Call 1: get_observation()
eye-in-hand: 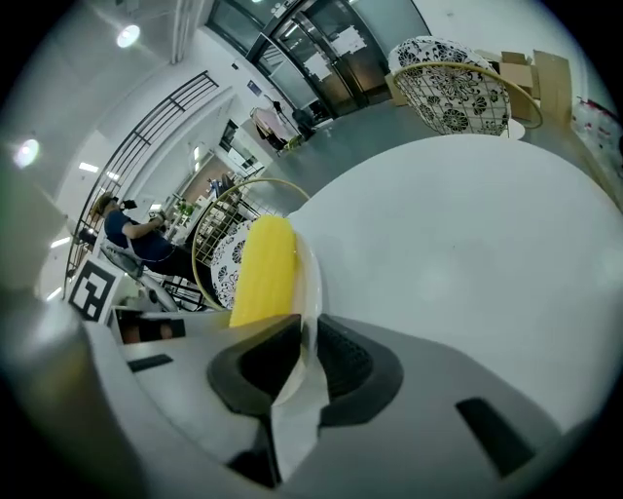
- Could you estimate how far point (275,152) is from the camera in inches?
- approximately 151.8 inches
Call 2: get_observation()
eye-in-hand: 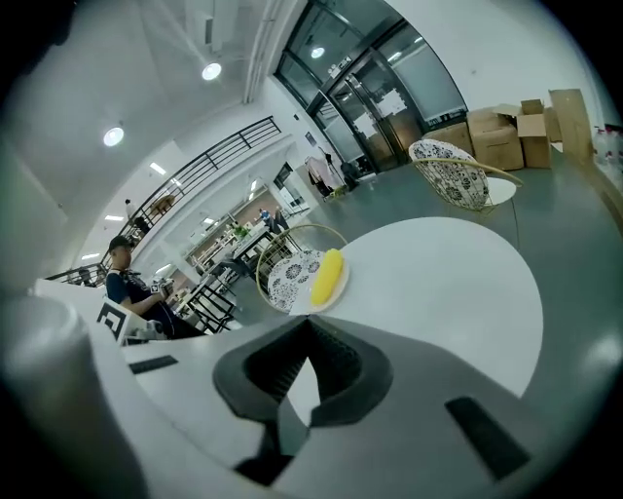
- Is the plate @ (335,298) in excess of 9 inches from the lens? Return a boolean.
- true
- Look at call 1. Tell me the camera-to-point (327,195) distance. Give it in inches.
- approximately 7.8 inches
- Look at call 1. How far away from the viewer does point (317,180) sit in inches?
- approximately 74.4 inches
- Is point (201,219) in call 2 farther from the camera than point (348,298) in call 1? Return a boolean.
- true
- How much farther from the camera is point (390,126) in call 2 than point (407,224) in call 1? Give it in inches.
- 90.5 inches
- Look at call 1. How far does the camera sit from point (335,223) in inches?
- approximately 6.5 inches
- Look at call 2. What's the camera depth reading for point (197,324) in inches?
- approximately 52.8 inches
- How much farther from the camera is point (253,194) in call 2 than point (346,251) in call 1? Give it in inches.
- 191.9 inches
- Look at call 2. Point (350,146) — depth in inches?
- approximately 138.5 inches
